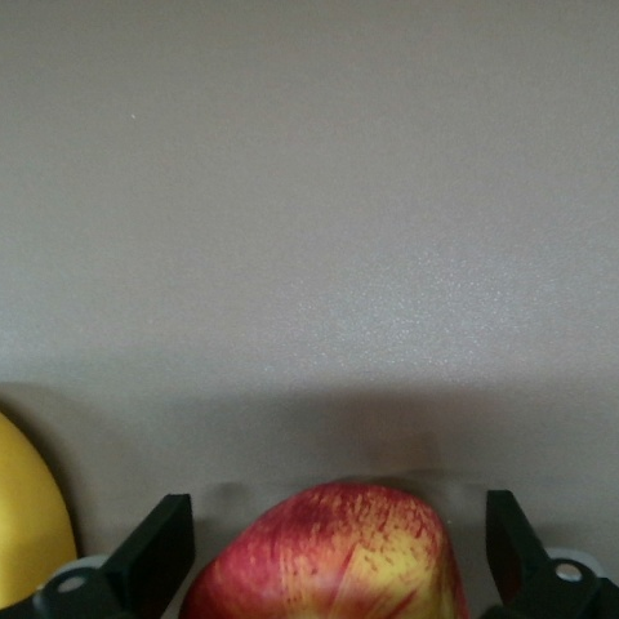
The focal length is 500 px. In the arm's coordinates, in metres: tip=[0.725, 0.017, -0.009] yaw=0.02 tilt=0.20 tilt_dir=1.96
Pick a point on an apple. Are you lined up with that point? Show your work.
Apple: pixel (325, 556)
Going straight down, the gripper lands at: (342, 504)
Offset right in the image ≈ 0.003 m
Offset up in the image ≈ 0.002 m
Image right, in the arm's axes = (cos(yaw), sin(yaw)) = (cos(0.02), sin(0.02)) = (1.000, 0.020)
Image up, in the arm's axes = (-sin(yaw), cos(yaw)) = (-0.020, 1.000)
Move = offset right · image right + offset up · image up = 0.003 · (1.000, 0.020) + 0.002 · (-0.020, 1.000) = (0.003, 0.002) m
Goal = tip + move = (0.725, 0.017) + (0.003, 0.002) = (0.728, 0.019) m
Distance to move = √(0.003² + 0.002²) = 0.004 m
Lined up (within 0.02 m)? 0.004 < 0.02, so yes
